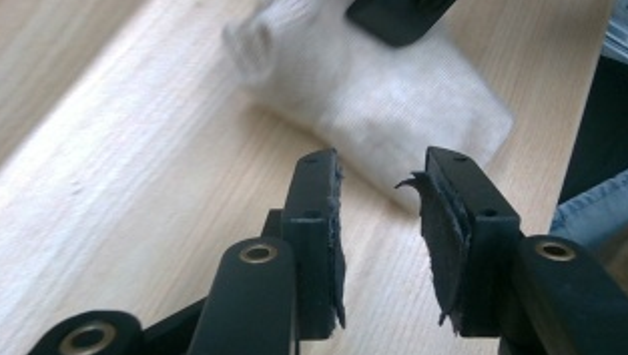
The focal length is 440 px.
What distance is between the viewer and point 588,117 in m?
0.277

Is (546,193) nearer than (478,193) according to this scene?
No

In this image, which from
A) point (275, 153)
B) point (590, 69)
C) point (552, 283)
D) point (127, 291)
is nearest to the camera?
point (552, 283)

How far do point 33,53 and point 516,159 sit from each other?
18.1 cm

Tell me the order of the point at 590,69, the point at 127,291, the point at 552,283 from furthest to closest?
the point at 590,69
the point at 127,291
the point at 552,283

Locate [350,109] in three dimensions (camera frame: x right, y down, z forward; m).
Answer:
(0.012, -0.022, 0.142)

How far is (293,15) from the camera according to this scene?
0.424 ft

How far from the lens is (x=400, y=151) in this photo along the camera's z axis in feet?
0.475

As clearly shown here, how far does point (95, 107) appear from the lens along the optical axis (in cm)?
15.4

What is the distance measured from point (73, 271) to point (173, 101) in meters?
0.064

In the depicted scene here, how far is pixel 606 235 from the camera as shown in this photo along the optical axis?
0.253 metres

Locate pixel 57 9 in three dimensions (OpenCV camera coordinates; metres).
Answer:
(-0.091, -0.060, 0.165)

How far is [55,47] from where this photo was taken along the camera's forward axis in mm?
160

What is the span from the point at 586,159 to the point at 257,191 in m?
0.229

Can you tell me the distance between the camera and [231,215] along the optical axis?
5.80 inches

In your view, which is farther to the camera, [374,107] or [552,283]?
[374,107]

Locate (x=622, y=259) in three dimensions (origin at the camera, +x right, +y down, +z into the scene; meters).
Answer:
(0.170, 0.045, 0.224)

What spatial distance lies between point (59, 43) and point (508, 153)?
0.561ft

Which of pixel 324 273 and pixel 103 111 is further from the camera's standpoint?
pixel 103 111

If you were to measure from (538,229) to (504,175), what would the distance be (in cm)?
2.5

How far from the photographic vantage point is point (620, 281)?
0.215 metres

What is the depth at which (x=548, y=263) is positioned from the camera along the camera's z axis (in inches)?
2.48
